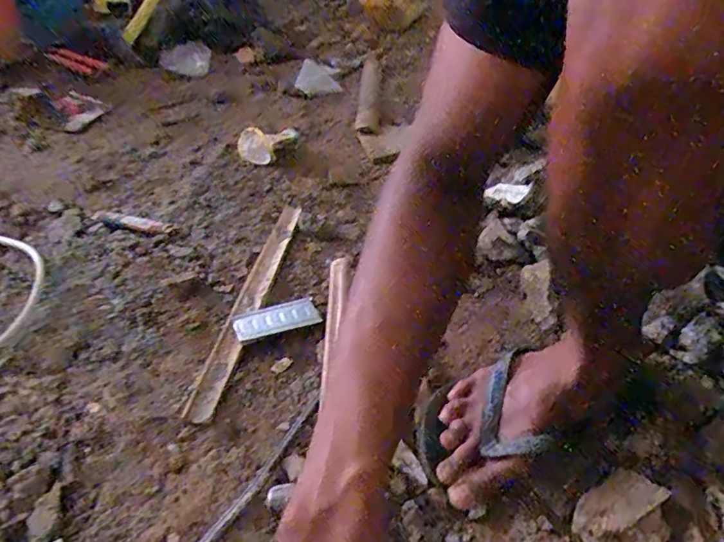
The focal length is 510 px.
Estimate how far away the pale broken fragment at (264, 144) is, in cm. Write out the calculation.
Edges: (236, 142), (295, 145)
Actual size ≈ 10.0 cm
Size in pixels = sqrt((295 - 236)^2 + (145 - 142)^2) = 59 px
Depth = focal length * actual size / size in pixels = 510 * 10.0 / 59 = 86.4 cm
